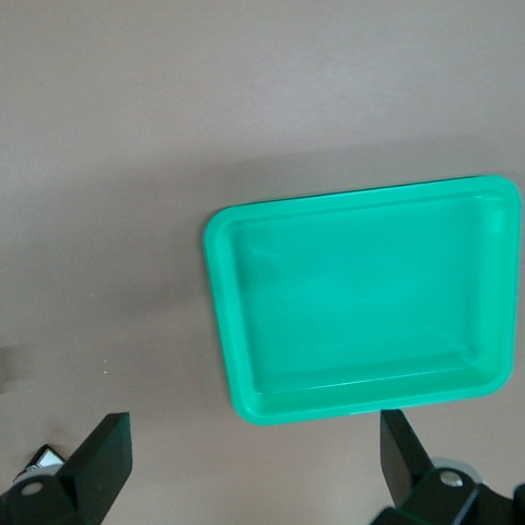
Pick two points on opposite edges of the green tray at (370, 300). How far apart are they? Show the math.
Actual size ~ 33.2 cm
Edges: (217, 319), (516, 282)
Size in pixels = sqrt((516 - 217)**2 + (319 - 282)**2) = 301 px
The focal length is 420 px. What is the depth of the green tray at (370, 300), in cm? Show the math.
Depth = focal length * actual size / size in pixels = 420 * 33.2 / 301 = 46.3 cm
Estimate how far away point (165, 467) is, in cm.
54.5
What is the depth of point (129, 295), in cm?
47.4
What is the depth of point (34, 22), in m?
0.390
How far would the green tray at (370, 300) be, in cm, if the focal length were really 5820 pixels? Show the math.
Depth = focal length * actual size / size in pixels = 5820 * 33.2 / 301 = 641.9 cm
